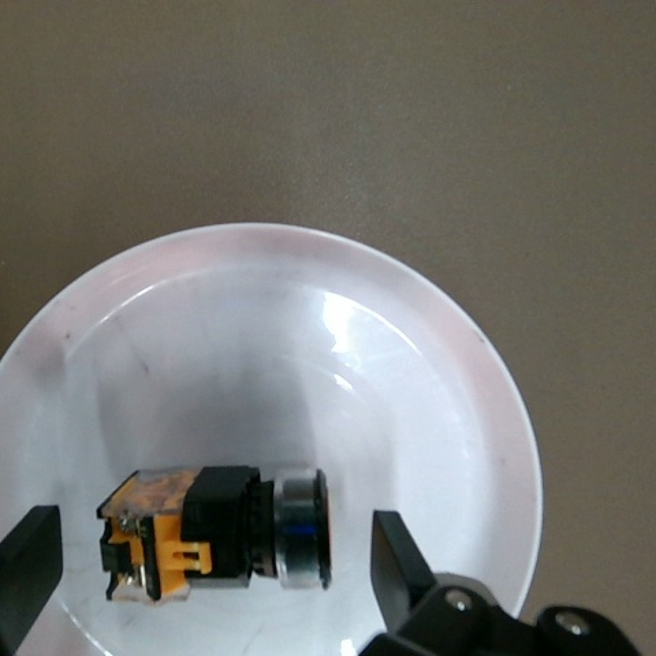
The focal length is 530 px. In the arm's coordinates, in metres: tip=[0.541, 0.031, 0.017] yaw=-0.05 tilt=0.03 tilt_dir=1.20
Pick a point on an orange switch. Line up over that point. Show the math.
Orange switch: pixel (211, 533)
Going straight down, the gripper lands at: (221, 522)
Gap right in the image ≈ -0.002 m
Gap up in the image ≈ 0.004 m
Image right, in the arm's axes = (cos(yaw), sin(yaw)) = (cos(-0.05), sin(-0.05)) = (0.999, -0.050)
Image up, in the arm's axes = (-sin(yaw), cos(yaw)) = (0.050, 0.999)
Move = gap right × image right + gap up × image up = -0.002 × (0.999, -0.050) + 0.004 × (0.050, 0.999) = (-0.002, 0.004) m
Goal = tip + move = (0.541, 0.031) + (-0.002, 0.004) = (0.539, 0.035) m
Length of the move = √((-0.002)² + 0.004²) = 0.004 m
Lined up to begin with (within 0.02 m)? 0.004 < 0.02, so yes
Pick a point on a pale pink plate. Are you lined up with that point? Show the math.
Pale pink plate: pixel (253, 342)
Going straight down, the gripper lands at: (221, 522)
Gap right in the image ≈ 0.011 m
Gap up in the image ≈ 0.054 m
Image right, in the arm's axes = (cos(yaw), sin(yaw)) = (cos(-0.05), sin(-0.05)) = (0.999, -0.050)
Image up, in the arm's axes = (-sin(yaw), cos(yaw)) = (0.050, 0.999)
Move = gap right × image right + gap up × image up = 0.011 × (0.999, -0.050) + 0.054 × (0.050, 0.999) = (0.014, 0.053) m
Goal = tip + move = (0.541, 0.031) + (0.014, 0.053) = (0.555, 0.084) m
Length of the move = √(0.014² + 0.053²) = 0.055 m
Lined up (within 0.02 m)? 0.055 ≥ 0.02, so no
